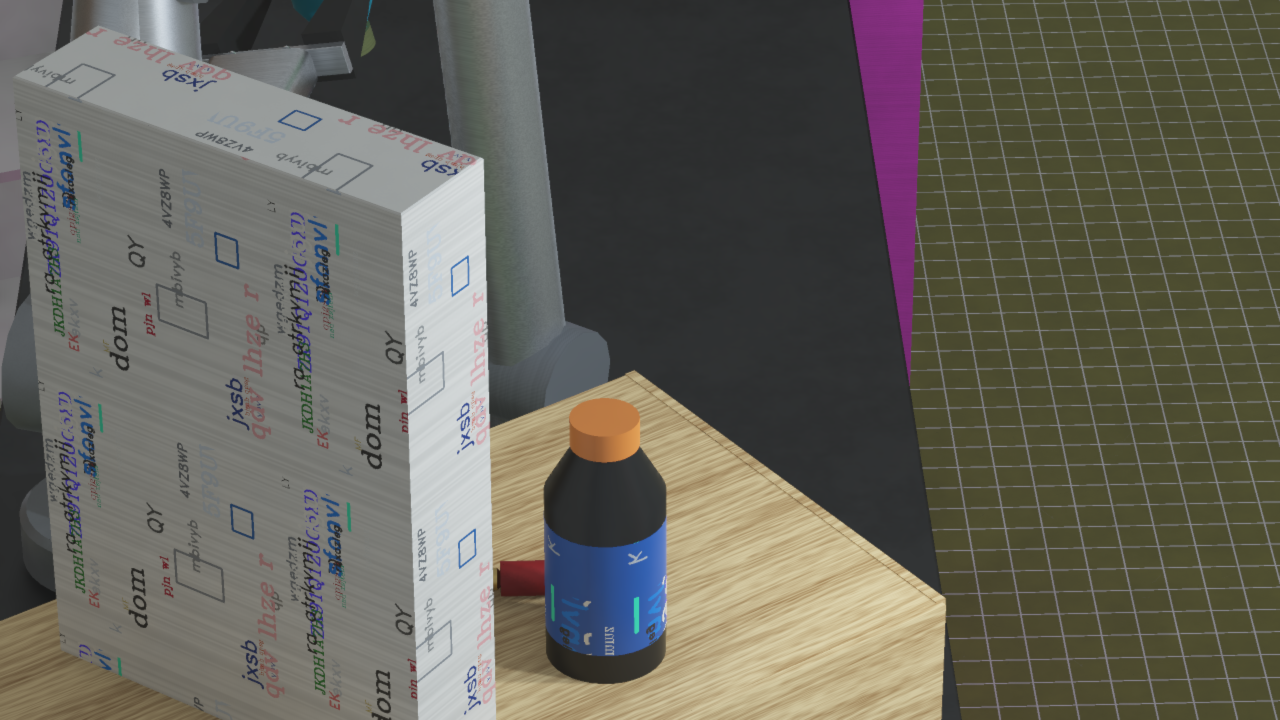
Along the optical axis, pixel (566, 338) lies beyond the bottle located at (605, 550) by 1.9 feet.
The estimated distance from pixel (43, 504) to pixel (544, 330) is 1.0 feet.
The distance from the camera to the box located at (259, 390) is 6.1 feet.
